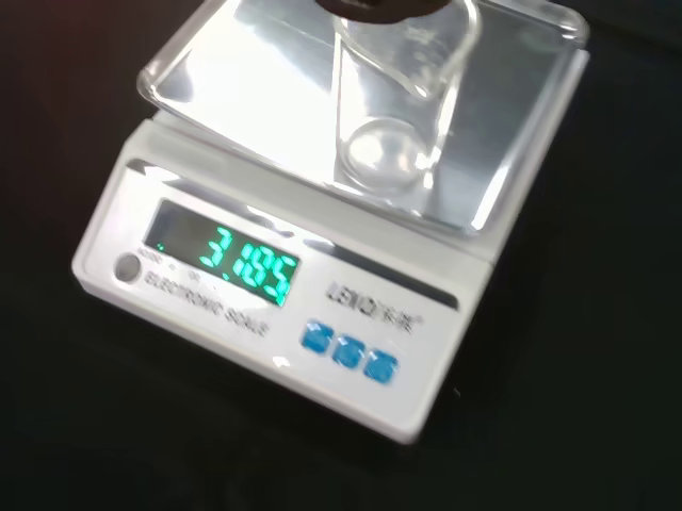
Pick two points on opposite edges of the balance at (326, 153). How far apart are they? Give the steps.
Real size ≈ 19.3 cm
Opposite edges: (142, 71), (507, 235)
Size in the image = √((507 - 142)² + (235 - 71)²) = 400 px
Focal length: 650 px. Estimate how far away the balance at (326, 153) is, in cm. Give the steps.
Distance from the camera = focal length × real size / size in the image = 650 × 19.3 / 400 = 31.4 cm
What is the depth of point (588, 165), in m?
0.40
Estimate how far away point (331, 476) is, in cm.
30.3
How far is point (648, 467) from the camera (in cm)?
31.4
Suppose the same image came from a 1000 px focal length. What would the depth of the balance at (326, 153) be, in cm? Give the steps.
Distance from the camera = focal length × real size / size in the image = 1000 × 19.3 / 400 = 48.2 cm
